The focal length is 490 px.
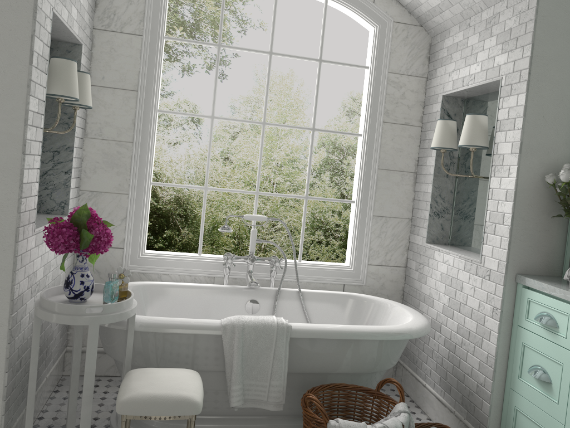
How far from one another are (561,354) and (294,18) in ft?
24.8

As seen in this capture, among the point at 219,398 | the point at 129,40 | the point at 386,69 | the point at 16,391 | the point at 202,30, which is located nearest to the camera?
the point at 16,391

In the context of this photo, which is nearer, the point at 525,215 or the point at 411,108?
the point at 525,215

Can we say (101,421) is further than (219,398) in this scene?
Yes

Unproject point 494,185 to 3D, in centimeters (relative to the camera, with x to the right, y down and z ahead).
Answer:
(123, -4, 290)

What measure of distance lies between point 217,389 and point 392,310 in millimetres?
1307

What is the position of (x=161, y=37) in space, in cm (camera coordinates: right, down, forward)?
(-87, -110, 347)

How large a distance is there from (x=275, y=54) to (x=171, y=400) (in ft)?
8.25

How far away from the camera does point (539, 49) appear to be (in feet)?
8.84

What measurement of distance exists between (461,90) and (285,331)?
201 centimetres

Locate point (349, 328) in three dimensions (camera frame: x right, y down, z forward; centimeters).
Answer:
(36, 74, 272)

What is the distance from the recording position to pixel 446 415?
125 inches

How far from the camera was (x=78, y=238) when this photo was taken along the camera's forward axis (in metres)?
2.25

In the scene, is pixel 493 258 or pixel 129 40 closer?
pixel 493 258

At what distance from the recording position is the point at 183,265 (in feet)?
11.8

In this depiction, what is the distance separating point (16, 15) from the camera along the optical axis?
2.19 metres

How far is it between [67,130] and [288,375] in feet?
6.33

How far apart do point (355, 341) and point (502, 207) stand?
3.69 feet

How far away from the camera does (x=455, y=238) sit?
3602 millimetres

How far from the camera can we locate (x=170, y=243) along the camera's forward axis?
28.1 feet

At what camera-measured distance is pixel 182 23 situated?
840 cm

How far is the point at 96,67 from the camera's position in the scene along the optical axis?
3401 mm

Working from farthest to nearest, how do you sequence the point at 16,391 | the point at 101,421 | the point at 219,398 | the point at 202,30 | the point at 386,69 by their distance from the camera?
the point at 202,30 > the point at 386,69 > the point at 101,421 > the point at 219,398 > the point at 16,391
